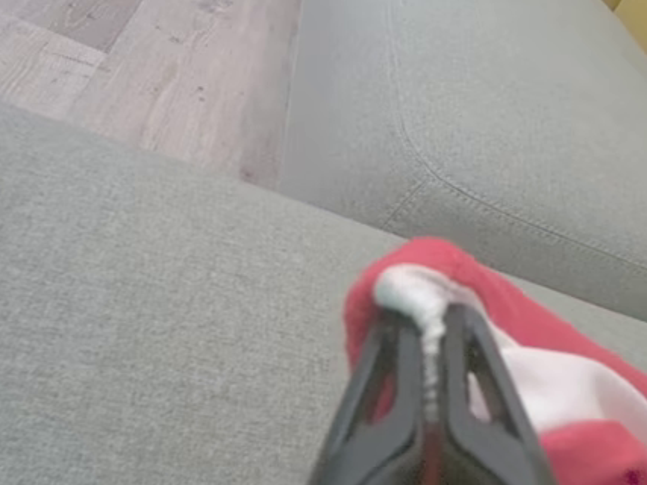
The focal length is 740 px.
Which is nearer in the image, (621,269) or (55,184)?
(55,184)

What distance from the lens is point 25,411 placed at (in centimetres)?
23.2

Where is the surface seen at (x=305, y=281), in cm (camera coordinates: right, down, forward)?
(-0.7, 1.7, 33.6)

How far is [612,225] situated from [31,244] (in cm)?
48.8

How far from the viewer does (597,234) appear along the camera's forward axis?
1.997 ft

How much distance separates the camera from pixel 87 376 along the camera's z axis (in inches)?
9.82

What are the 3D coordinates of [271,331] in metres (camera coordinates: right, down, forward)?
(-0.020, 0.035, 0.299)

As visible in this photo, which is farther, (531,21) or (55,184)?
(531,21)

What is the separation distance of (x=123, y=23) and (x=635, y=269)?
3.170 ft

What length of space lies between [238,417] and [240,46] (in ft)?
3.99

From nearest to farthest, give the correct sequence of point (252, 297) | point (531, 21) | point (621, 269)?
point (252, 297)
point (621, 269)
point (531, 21)

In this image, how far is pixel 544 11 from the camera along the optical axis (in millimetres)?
998

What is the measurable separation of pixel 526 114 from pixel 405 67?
0.12 meters

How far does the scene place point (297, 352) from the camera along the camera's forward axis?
0.963 feet

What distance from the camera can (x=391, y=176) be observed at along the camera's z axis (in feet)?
1.98

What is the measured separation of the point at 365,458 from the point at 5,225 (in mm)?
248

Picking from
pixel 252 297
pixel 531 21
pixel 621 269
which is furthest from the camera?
pixel 531 21

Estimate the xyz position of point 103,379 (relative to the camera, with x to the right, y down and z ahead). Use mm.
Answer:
(-70, 45, 251)

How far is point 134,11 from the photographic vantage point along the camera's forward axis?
52.34 inches

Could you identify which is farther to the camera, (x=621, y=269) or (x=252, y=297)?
(x=621, y=269)

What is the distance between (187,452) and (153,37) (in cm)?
114.1

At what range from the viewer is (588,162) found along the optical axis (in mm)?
660

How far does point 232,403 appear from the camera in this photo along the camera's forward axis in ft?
0.86
